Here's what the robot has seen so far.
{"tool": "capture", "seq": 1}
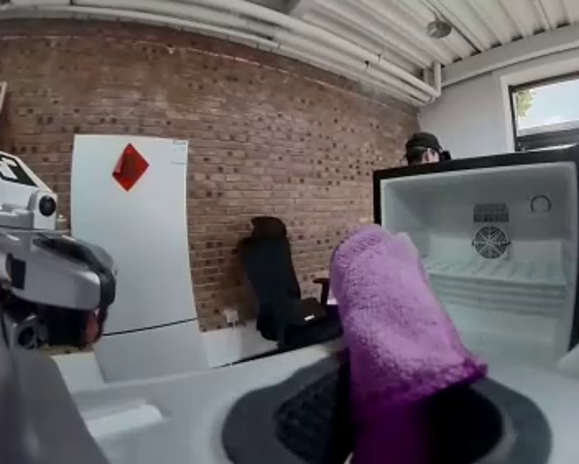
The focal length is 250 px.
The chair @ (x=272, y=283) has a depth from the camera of 1.6 m.
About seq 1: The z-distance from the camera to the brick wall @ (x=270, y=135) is 1.9 m.
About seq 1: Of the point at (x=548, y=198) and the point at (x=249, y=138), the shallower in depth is the point at (x=548, y=198).
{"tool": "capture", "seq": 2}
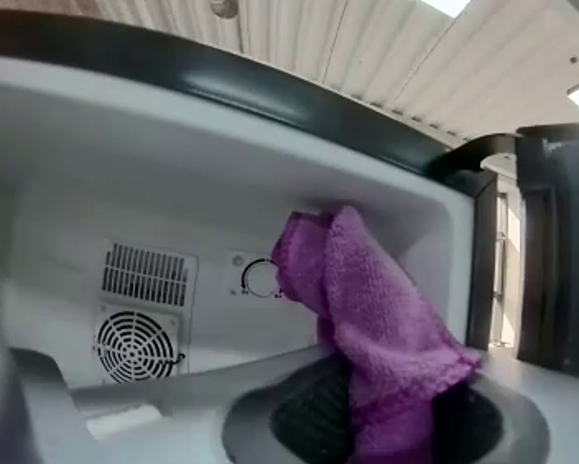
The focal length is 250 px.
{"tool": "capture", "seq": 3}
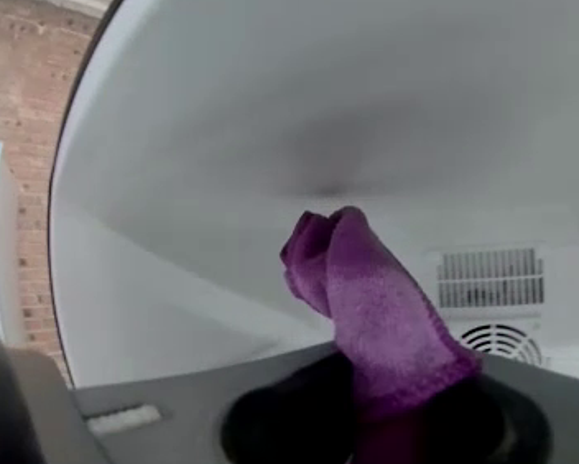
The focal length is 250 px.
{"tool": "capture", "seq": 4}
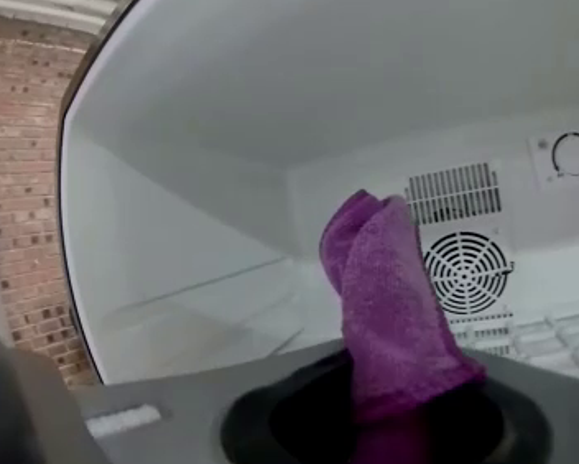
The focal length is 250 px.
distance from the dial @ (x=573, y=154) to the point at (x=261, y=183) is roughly 0.3 m
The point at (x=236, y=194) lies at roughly 0.2 m from the camera.
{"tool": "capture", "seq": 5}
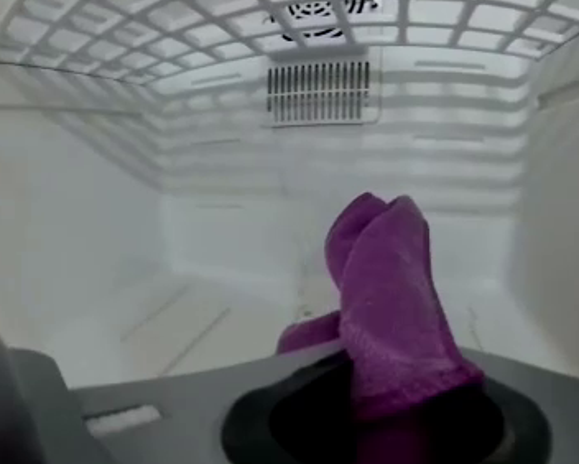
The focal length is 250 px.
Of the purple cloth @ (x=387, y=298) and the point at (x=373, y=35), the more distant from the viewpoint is the point at (x=373, y=35).
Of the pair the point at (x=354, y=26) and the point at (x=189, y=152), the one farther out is the point at (x=189, y=152).
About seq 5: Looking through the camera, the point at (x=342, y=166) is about 0.2 m away.
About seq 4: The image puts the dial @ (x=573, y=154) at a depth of 0.1 m.
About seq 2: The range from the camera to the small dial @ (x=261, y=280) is 0.3 m.
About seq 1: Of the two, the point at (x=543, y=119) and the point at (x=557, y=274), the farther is the point at (x=543, y=119).
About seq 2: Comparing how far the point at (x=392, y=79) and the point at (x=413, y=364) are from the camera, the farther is the point at (x=392, y=79).
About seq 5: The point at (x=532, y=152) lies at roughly 0.1 m from the camera.
